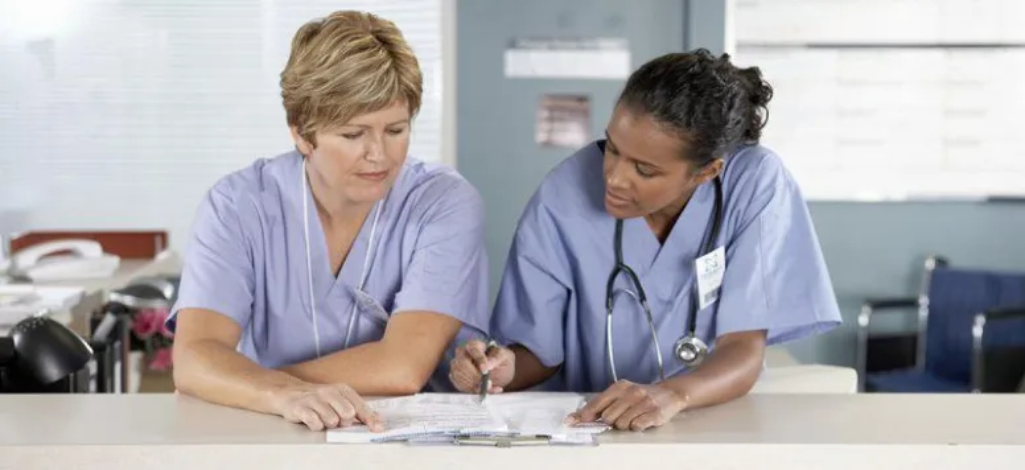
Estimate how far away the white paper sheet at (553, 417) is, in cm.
155.7
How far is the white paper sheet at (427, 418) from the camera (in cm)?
150.8
